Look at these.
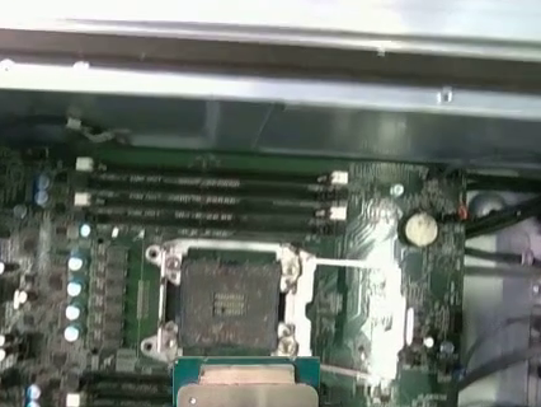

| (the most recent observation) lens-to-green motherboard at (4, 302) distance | 28.2 centimetres |
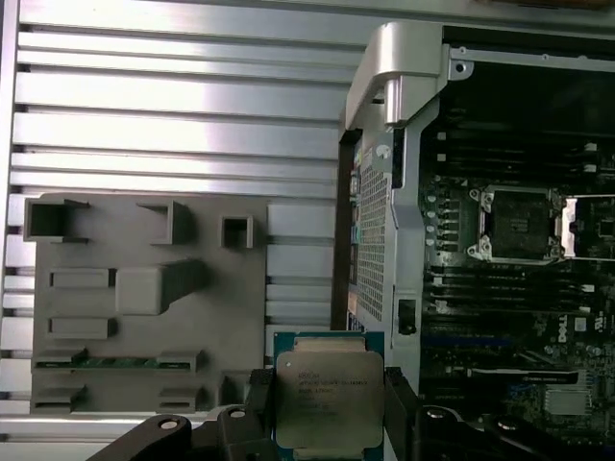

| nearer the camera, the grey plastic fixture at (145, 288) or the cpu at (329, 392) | the cpu |
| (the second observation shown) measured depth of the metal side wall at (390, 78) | 22.3 centimetres |
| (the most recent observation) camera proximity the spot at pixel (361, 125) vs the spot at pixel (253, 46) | the spot at pixel (361, 125) |
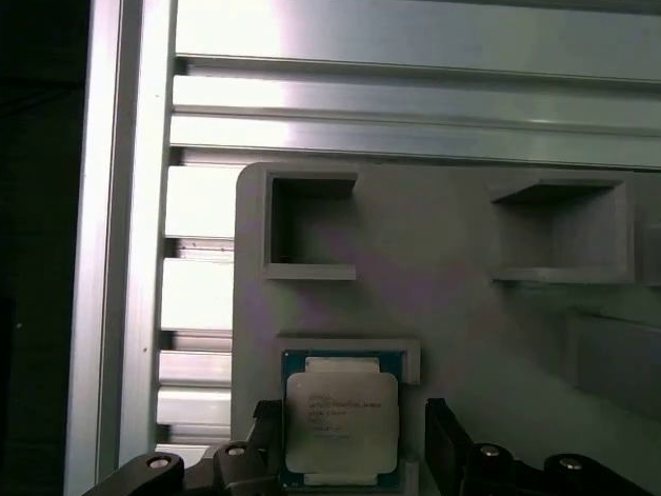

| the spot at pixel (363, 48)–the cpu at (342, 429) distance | 16.0 centimetres |
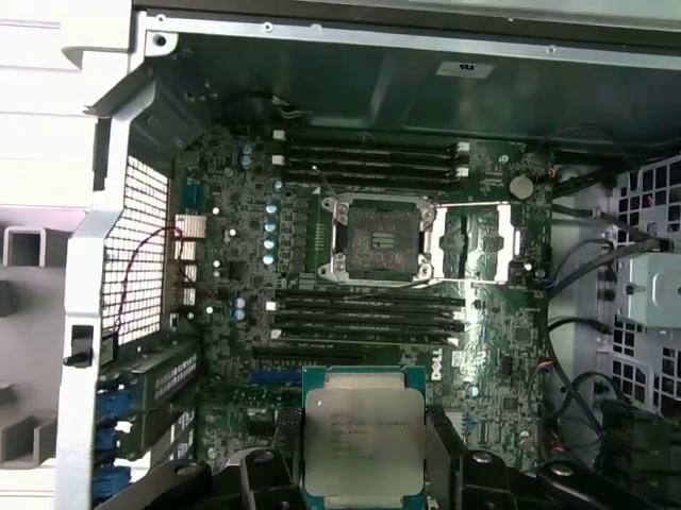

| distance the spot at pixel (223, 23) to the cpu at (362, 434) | 19.1 centimetres |
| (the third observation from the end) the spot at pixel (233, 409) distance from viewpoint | 11.2 centimetres |
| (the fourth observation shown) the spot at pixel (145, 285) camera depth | 27.5 centimetres |
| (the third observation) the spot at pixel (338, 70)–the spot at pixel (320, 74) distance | 0.8 centimetres |
